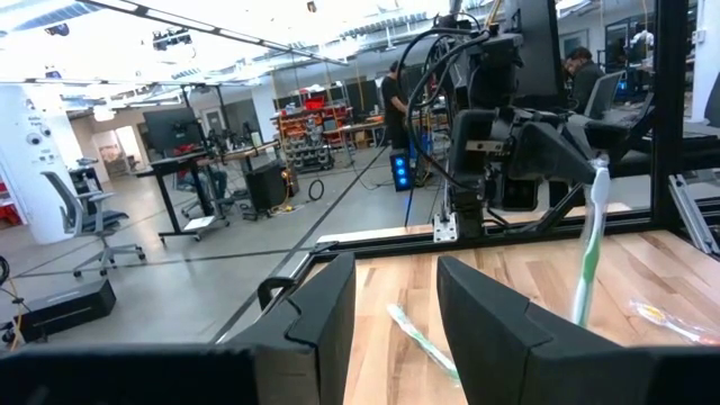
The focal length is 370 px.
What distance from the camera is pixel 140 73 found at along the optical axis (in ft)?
14.14

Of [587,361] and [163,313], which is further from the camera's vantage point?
[163,313]

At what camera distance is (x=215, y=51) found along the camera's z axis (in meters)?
4.52

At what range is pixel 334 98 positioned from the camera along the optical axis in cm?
479.6

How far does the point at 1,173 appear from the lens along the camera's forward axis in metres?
3.43

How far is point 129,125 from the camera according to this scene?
4506 mm

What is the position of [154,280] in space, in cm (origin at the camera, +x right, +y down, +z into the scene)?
(-153.0, 54.8, 265.1)

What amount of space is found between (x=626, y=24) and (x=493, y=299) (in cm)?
455.7

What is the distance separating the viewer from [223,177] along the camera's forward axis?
12.150ft

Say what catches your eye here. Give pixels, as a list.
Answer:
- brush (591, 262)

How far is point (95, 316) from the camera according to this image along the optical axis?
2.33 m

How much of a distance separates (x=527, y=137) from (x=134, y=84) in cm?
520.3

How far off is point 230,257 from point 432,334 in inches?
103.14

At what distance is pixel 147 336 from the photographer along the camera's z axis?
201.2cm

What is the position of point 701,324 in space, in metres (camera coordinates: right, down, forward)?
(0.359, 0.126, 0.383)

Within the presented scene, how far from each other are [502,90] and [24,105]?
4555 millimetres

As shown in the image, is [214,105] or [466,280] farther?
[214,105]

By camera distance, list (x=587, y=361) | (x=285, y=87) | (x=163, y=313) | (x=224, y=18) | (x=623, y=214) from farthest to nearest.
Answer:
(x=285, y=87) > (x=224, y=18) > (x=163, y=313) > (x=623, y=214) > (x=587, y=361)
